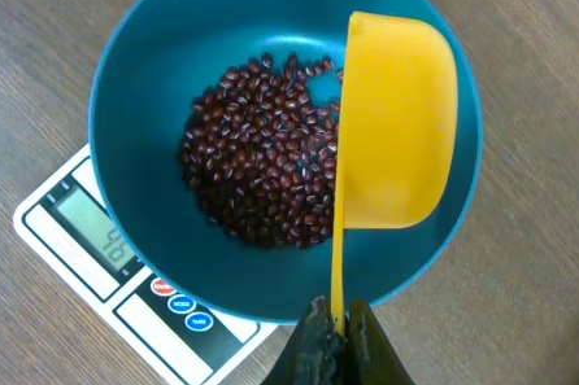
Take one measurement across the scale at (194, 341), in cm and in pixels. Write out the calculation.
True size ≈ 15.3 cm
Edges: (43, 183), (234, 366)
Size in the image = √((234 - 43)² + (366 - 183)²) = 265 px
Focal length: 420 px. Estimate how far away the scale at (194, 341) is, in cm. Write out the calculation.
Depth = focal length · true size / size in the image = 420 · 15.3 / 265 = 24.2 cm
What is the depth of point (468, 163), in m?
0.197
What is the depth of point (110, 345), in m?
0.253
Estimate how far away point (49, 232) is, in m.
0.239
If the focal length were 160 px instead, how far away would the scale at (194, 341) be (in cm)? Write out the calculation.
Depth = focal length · true size / size in the image = 160 · 15.3 / 265 = 9.2 cm
